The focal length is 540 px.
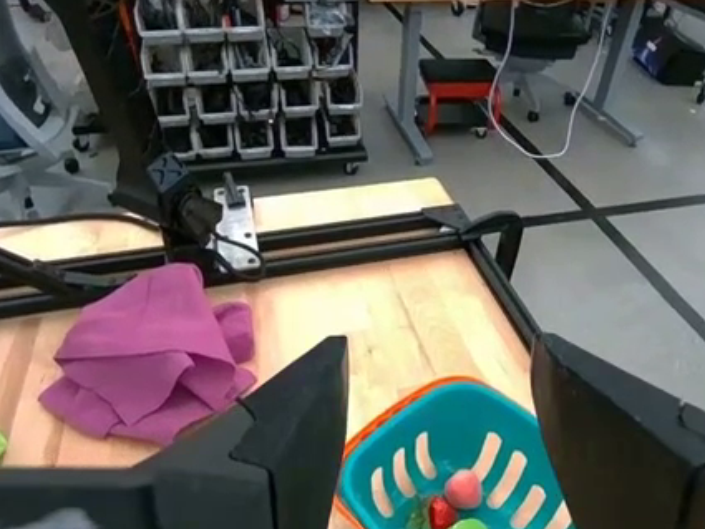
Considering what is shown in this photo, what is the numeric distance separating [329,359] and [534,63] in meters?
3.170

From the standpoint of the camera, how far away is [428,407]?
45.6cm

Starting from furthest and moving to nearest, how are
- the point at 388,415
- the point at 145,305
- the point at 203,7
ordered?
the point at 203,7 → the point at 145,305 → the point at 388,415

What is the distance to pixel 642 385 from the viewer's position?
7.7 centimetres

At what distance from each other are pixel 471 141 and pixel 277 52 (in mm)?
1156

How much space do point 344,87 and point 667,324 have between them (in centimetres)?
156.5

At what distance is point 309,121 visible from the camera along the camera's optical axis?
7.606 feet

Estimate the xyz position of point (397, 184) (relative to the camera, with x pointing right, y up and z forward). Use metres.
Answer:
(0.074, 0.128, 0.864)

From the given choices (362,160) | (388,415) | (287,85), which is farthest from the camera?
(362,160)

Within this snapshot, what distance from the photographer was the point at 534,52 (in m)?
2.813

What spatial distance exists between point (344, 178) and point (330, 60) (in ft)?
1.678

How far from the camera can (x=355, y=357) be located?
23.66 inches

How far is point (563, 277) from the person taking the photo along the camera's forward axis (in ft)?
6.564

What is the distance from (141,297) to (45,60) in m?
2.339

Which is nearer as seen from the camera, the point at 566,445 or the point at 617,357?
the point at 566,445

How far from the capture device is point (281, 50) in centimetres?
216.6

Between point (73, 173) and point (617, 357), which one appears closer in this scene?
point (617, 357)

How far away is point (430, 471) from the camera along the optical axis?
1.596ft

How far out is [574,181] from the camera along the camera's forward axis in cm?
253.0

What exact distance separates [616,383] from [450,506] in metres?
0.426

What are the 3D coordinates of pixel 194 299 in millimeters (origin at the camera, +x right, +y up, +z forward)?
(-162, -36, 568)

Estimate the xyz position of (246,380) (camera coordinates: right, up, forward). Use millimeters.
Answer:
(-109, -121, 566)
